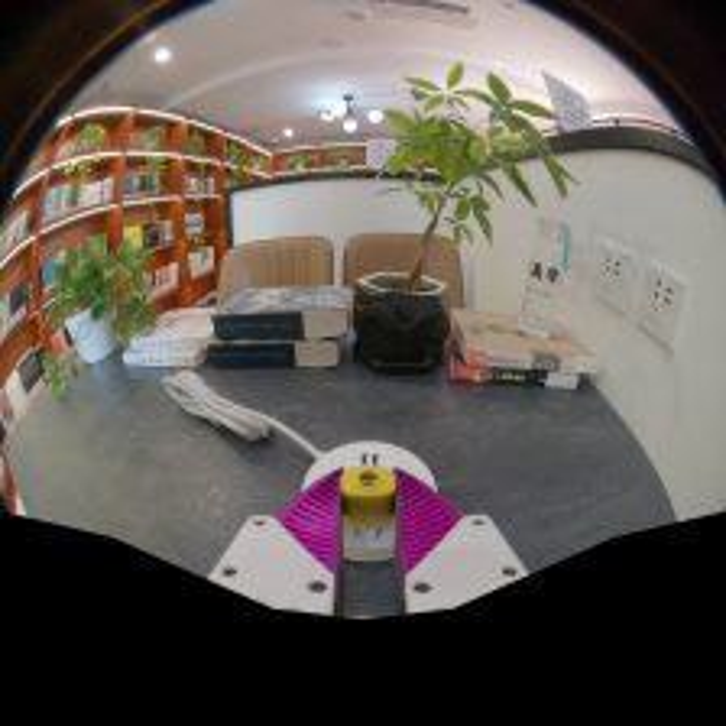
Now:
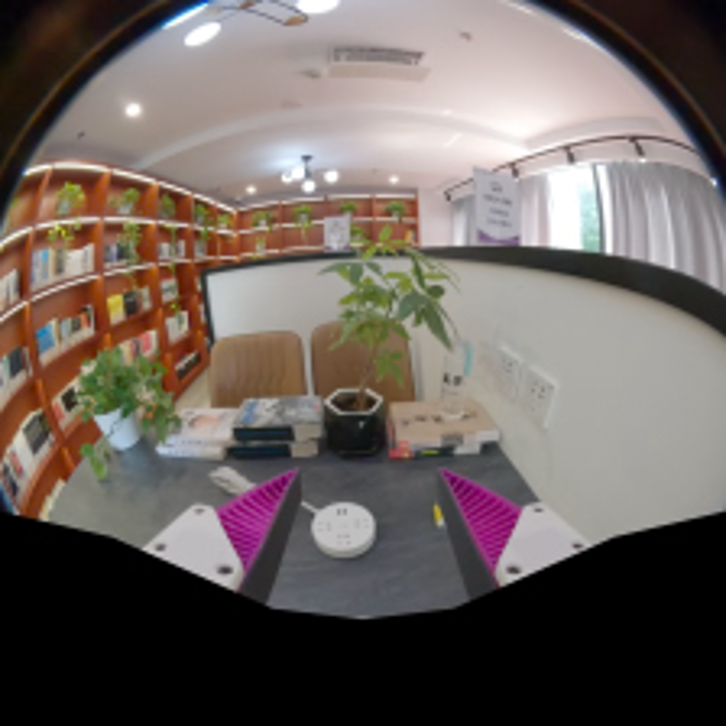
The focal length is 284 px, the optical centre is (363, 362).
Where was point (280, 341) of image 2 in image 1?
[306, 248]
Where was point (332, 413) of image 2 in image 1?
[367, 291]
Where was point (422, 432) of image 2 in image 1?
[503, 346]
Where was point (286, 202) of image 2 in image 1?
[326, 147]
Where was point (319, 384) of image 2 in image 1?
hidden
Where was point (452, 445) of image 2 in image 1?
[544, 370]
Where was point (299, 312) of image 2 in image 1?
[333, 234]
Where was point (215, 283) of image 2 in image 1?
[240, 202]
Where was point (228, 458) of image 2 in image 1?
[204, 366]
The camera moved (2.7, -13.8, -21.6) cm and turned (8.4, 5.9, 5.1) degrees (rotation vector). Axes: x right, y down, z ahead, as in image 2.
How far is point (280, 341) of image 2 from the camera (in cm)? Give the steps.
Same point in image 1: (306, 248)
Lens distortion: too large to triangulate
Estimated depth ≈ 107.2 cm
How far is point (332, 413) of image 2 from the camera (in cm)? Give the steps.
Same point in image 1: (367, 291)
Lens distortion: small
With the camera's turn undone = (367, 291) rotated by (-8.4, -5.9, -5.1) degrees = (334, 335)
Disparity in y = 335 - 413 = -78 px
Pixels from centre = 335 - 362 = -27 px
Depth = (focal length · move down - pixels from centre · move ahead) / disparity = (284 · (-13.8) - (-27) · (-21.6)) / (-78) = (-3919.2 - 583.2) / (-78) = -4502.4 / (-78) = 57.7 cm
